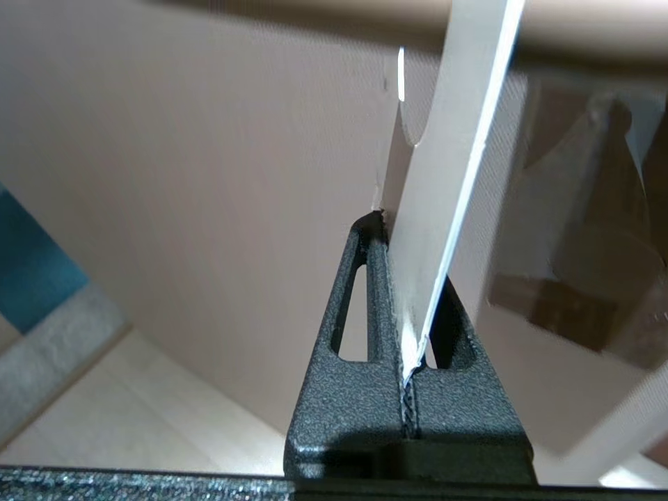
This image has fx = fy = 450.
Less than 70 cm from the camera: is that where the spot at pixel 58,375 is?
no
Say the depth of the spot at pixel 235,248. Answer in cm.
37.7
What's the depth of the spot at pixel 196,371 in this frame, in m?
1.071
